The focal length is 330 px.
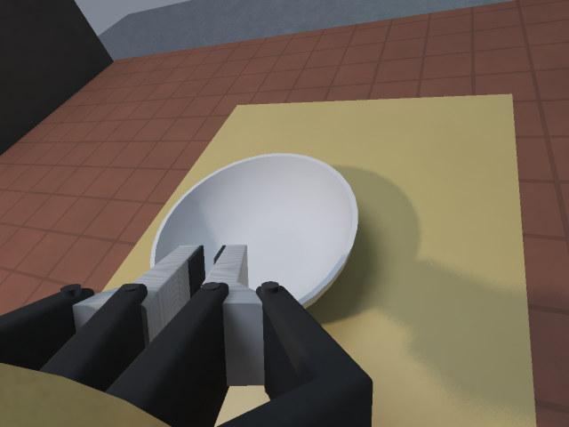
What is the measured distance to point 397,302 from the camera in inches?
7.63

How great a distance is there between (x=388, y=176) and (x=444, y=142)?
5.7 centimetres

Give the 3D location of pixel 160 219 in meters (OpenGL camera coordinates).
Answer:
(-0.112, -0.005, -0.299)

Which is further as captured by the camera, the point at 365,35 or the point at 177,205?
the point at 365,35

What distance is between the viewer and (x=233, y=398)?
0.18m

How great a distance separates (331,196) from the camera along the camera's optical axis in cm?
22.5

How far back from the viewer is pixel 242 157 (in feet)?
1.08

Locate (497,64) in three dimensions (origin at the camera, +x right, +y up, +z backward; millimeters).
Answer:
(205, 143, -319)

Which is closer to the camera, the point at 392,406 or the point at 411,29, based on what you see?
the point at 392,406

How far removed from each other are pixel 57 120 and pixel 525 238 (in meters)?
0.62

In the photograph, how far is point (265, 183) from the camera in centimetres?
25.6

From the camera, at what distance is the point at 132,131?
0.43 metres

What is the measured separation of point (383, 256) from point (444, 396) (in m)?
0.08

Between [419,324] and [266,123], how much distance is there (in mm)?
254

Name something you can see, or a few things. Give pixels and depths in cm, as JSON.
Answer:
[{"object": "bowl", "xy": [270, 218], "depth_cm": 25.7}]

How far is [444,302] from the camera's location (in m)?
0.19

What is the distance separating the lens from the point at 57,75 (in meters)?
0.58

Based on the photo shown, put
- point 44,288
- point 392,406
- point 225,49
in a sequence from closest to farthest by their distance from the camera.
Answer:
point 392,406, point 44,288, point 225,49
